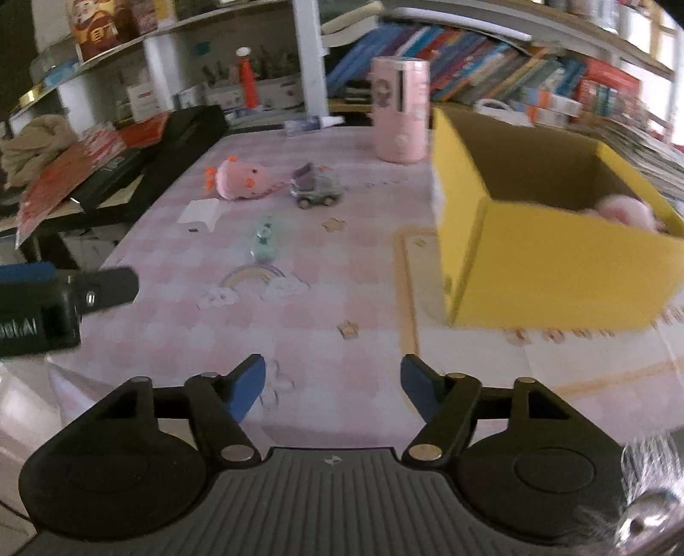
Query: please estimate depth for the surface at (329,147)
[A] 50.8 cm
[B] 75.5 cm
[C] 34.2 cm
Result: [A]
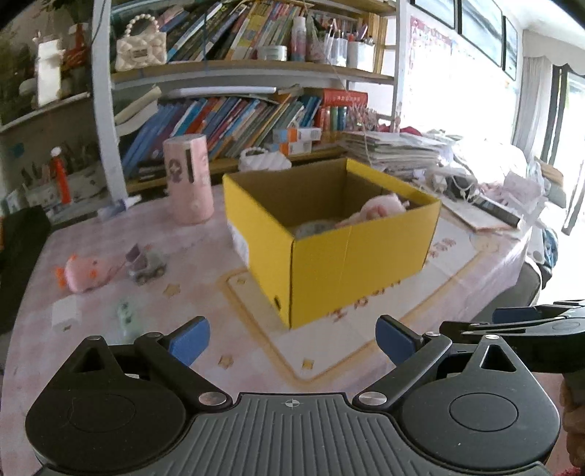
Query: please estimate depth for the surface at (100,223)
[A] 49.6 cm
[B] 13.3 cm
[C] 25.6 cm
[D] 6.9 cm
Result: [A]
